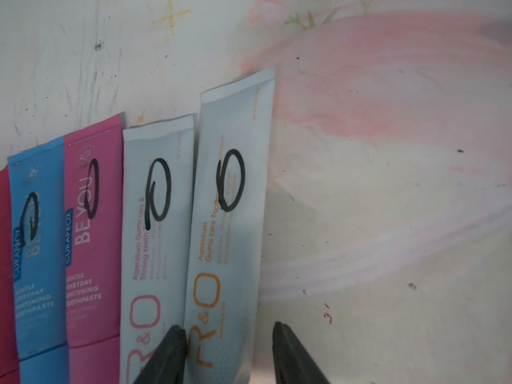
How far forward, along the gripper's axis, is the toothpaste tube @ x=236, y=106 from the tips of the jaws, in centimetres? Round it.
The toothpaste tube @ x=236, y=106 lies ahead of the gripper tips, along the gripper axis, by 7 cm.
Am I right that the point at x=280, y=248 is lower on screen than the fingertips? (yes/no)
No.
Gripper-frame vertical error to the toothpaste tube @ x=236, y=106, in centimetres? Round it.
For the arm to point straight at the toothpaste tube @ x=236, y=106, its up/down shift in the gripper's frame is 8 cm up.
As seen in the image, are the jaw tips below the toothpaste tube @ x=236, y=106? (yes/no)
Yes.
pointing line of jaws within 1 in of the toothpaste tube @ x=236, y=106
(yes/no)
no
